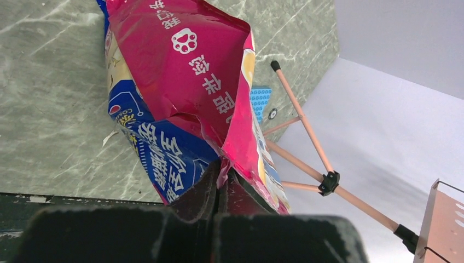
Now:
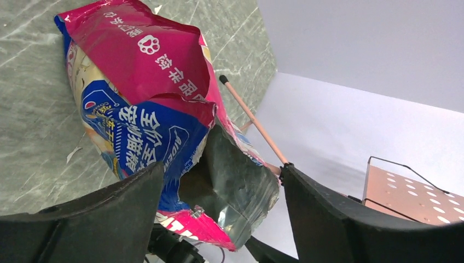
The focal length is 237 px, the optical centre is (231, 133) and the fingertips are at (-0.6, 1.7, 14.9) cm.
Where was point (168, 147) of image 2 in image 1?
[194, 178]
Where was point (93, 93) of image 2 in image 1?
[120, 96]
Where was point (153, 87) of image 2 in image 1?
[182, 99]
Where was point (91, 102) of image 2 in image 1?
[117, 106]
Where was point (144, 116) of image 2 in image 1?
[164, 140]
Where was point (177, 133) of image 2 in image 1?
[202, 166]
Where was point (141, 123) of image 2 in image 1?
[163, 146]
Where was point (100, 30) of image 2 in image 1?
[136, 16]
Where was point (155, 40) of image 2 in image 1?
[192, 36]
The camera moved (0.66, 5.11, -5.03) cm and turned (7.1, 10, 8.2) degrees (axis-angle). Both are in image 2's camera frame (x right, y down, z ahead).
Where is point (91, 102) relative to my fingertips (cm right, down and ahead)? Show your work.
In image 1: (117, 106)
Lens distortion: small
Without the rotation = (117, 106) rotated by (-7.1, -10, -8.2) degrees = (60, 156)
Parallax in y = 156 - 102 = 54 px
Pixels from centre = 156 - 133 = 23 px
Depth = (focal length * move down - pixels from centre * move ahead) / parallax = (237 * 5.11 - 23 * (-5.03)) / 54 = (1211.07 - (-115.69)) / 54 = 1326.76 / 54 = 24.6 cm
Right of the camera: about -14.7 cm
Down from the camera: about -3.2 cm
From the fingertips = (right, down, depth) - fingertips = (-14.7, -3.2, 24.6) - (-0.6, 1.7, 14.9) = (-14.1, -4.9, 9.7) cm
Between the fingers? no
